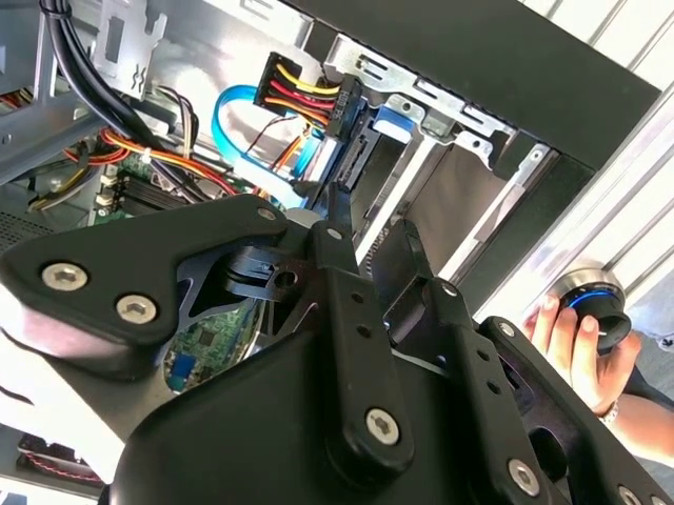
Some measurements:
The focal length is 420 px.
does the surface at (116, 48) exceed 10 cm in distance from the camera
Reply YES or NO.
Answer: YES
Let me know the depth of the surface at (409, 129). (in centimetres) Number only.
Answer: 17.6
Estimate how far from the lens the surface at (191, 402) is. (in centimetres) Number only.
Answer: 6.3
